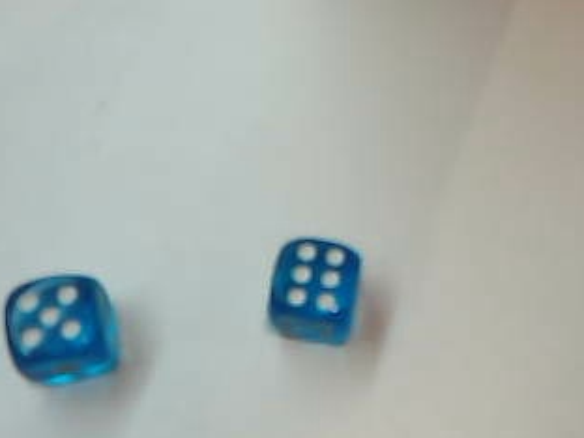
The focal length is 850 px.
For this image, determine the depth of point 392,356. Tell me briefly.
Answer:
The distance from the camera to point 392,356 is 4.9 in.
Work out how far point 289,70 is from the camera's viewpoint. Tell me briefly.
Answer:
From the lens, point 289,70 is about 5.7 in away.
Give me the depth of point 57,225. Tell me briefly.
Answer:
Point 57,225 appears at a camera distance of 5.3 in.
How far from the camera would you say point 412,403 is? Tell me briefly.
Answer:
Judging by eye, point 412,403 is 4.7 in from the camera.
